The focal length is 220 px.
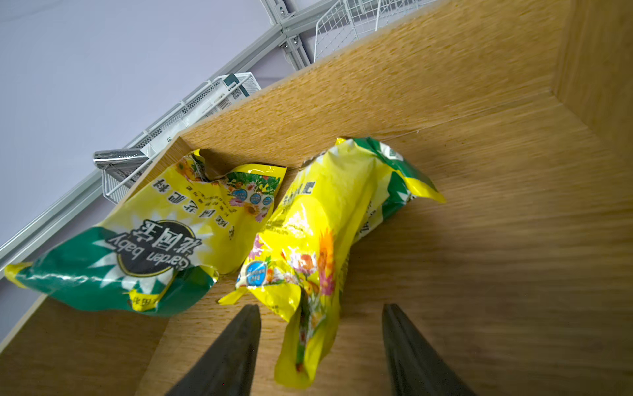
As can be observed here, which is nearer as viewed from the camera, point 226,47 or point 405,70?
point 405,70

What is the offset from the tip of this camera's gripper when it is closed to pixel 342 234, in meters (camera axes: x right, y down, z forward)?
(0.006, -0.034, 0.003)

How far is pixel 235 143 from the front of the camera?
21.8cm

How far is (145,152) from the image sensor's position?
30.9 cm

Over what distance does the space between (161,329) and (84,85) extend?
1.412ft

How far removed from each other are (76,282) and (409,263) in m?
0.180

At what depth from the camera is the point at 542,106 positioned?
14.2cm

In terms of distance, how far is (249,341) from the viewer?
0.080 meters

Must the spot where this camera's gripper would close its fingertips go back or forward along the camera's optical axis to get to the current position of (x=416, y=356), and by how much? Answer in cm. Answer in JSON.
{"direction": "back", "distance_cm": 2.8}

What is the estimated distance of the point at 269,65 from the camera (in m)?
0.553

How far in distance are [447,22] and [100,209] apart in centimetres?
55.8

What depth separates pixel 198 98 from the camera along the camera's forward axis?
438mm

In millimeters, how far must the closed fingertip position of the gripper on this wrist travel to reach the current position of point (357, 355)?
29

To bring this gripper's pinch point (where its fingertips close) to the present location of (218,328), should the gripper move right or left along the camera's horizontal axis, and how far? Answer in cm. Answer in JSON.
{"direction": "left", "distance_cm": 7.2}

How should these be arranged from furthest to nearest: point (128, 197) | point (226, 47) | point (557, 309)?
point (226, 47), point (128, 197), point (557, 309)

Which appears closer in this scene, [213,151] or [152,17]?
[213,151]

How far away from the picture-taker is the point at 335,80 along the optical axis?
0.167m

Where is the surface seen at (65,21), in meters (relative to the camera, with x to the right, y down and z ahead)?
(-0.393, -0.250, 0.346)

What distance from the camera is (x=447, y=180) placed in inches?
5.57

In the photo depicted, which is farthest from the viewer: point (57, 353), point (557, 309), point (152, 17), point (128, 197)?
point (152, 17)

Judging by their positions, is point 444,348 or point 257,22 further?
point 257,22

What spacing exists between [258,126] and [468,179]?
16.8 centimetres

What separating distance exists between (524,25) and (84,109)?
0.577m

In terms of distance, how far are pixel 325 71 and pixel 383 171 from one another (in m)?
0.091

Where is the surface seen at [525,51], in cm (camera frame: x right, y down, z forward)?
(13.1, -8.3, 13.8)

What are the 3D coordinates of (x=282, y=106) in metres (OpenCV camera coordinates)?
(-0.029, -0.068, 0.187)

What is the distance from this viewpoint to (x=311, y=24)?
0.502 meters
